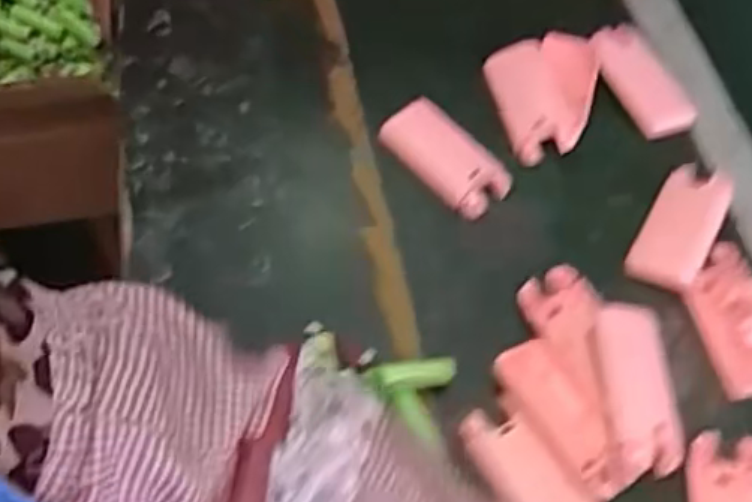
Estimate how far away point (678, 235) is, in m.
0.561
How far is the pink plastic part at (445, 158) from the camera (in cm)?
58.8
